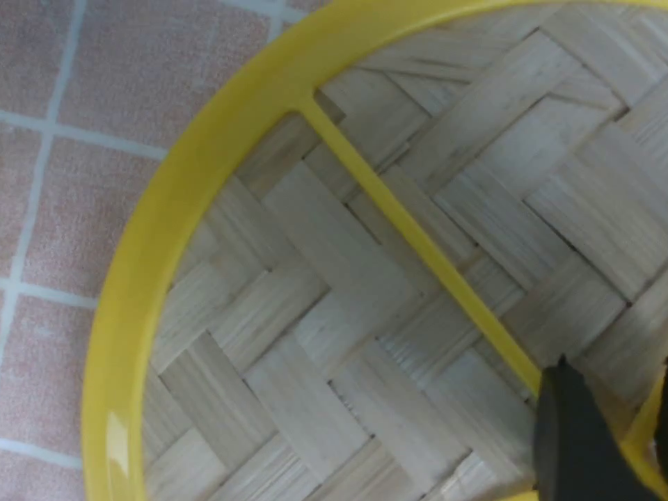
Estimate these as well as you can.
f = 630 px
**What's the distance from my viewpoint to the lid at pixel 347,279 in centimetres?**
~13.7 centimeters

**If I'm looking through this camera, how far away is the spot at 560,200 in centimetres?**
~13.4 centimeters

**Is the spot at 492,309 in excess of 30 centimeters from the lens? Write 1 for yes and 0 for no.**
0

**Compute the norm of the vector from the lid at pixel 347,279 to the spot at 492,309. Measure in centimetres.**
~3.2 centimeters

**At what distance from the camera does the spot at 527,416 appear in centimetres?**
~13.3 centimeters

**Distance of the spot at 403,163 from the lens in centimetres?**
~13.6 centimeters

